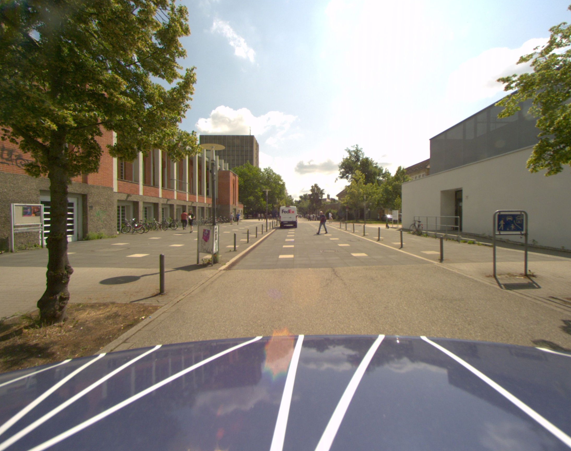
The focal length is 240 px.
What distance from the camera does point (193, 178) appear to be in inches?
1485

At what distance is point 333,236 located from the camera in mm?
17307

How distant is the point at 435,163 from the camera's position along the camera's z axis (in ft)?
63.8

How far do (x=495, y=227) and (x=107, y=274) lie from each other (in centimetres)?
1022

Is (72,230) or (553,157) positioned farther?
(72,230)

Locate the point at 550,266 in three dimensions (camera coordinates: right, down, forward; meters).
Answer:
(7.88, 1.22, 6.55)

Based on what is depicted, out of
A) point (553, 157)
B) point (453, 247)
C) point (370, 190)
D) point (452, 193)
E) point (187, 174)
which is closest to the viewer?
point (553, 157)

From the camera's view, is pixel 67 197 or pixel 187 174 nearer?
pixel 67 197

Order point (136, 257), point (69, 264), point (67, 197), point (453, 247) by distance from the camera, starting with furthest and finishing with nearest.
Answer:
1. point (67, 197)
2. point (453, 247)
3. point (136, 257)
4. point (69, 264)

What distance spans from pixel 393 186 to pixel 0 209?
4365cm

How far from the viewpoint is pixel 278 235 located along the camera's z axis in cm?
1963

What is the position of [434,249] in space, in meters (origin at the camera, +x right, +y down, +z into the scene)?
(6.77, 1.07, 10.32)

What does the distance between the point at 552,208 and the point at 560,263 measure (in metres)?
3.49

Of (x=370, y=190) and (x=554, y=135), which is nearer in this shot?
(x=554, y=135)

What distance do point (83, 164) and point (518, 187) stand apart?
611 inches

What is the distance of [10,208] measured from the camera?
967 cm

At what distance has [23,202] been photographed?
34.8ft

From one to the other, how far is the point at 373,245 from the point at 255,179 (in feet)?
223

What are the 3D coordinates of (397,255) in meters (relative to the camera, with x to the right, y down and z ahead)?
(4.48, 1.19, 9.18)

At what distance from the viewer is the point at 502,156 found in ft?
36.2

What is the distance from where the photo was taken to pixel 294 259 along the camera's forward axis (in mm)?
9192

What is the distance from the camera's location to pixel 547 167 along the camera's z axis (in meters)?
4.05

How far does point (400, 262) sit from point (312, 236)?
10.4 m
